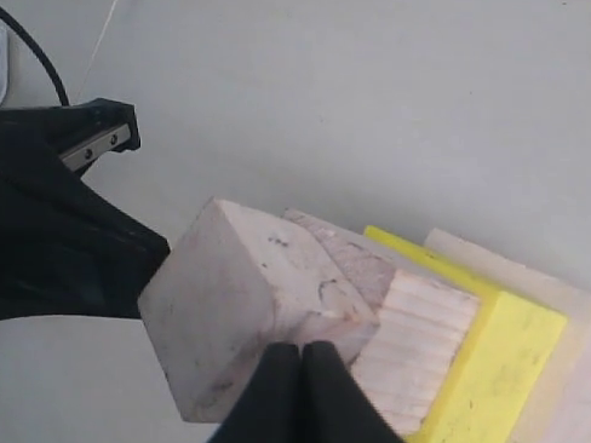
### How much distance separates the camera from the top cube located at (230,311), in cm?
Approx. 13.2 centimetres

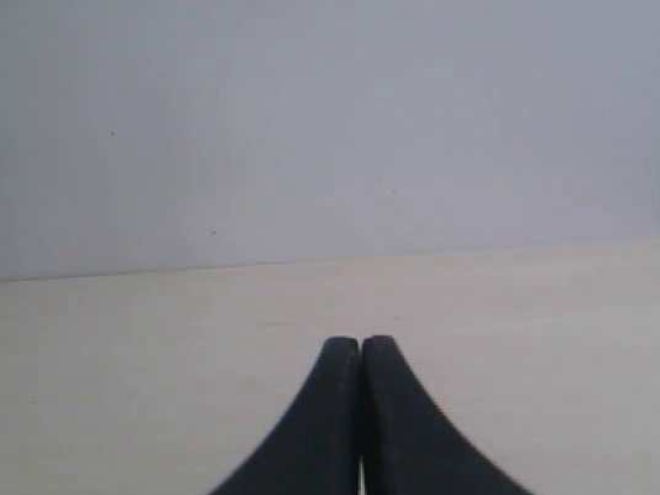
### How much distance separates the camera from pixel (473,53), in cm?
Approx. 61.7 centimetres

